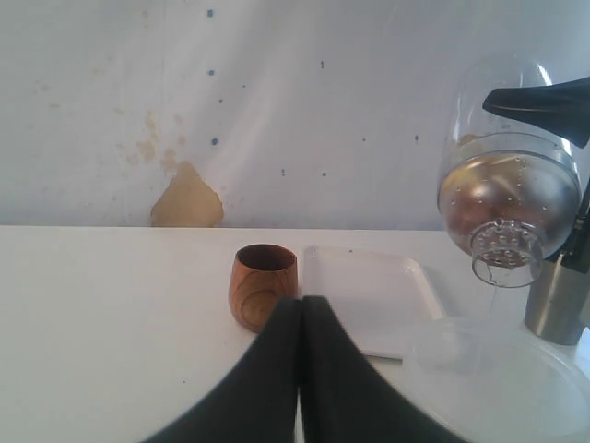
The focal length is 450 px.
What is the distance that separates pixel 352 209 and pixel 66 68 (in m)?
0.416

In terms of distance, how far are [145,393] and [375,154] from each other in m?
0.440

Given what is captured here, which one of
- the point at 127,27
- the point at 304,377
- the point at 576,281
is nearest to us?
the point at 304,377

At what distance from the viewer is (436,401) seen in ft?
1.135

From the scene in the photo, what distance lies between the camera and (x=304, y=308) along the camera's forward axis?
106 mm

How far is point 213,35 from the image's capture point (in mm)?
557

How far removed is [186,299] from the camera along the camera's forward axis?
457 mm

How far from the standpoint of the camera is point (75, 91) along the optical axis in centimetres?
55.3

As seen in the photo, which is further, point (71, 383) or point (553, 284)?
point (553, 284)

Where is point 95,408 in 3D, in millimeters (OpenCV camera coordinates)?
(-138, 143, 317)

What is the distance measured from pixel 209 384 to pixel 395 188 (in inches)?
16.63

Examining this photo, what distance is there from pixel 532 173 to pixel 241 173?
401 millimetres

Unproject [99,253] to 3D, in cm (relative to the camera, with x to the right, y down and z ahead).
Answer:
(-22.9, 6.1, 53.5)

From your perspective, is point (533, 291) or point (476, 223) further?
point (533, 291)

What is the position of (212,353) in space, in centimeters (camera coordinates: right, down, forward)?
(-6.9, 12.7, 38.2)

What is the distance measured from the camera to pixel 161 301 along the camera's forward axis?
0.450 meters

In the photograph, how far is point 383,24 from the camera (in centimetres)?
58.4

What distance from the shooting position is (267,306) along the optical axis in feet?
1.312

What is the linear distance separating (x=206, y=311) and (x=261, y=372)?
376 mm

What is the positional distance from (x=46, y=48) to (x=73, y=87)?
49 mm

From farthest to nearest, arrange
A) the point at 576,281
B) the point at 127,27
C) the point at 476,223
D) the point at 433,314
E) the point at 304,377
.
1. the point at 127,27
2. the point at 433,314
3. the point at 576,281
4. the point at 476,223
5. the point at 304,377

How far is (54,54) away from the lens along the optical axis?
53.5 cm

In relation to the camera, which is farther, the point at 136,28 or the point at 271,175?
the point at 271,175
